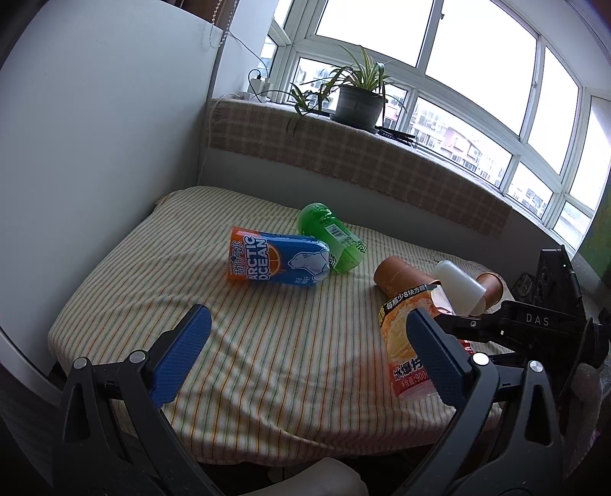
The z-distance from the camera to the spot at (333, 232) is thirteen inches.
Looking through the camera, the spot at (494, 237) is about twenty-three inches away.
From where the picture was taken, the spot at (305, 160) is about twenty-one inches away.
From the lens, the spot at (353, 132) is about twenty inches away.
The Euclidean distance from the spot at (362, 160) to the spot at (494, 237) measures twenty inches.
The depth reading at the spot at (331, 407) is seven inches.
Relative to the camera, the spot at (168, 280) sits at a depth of ten inches.
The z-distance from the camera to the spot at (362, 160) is twenty-one inches.
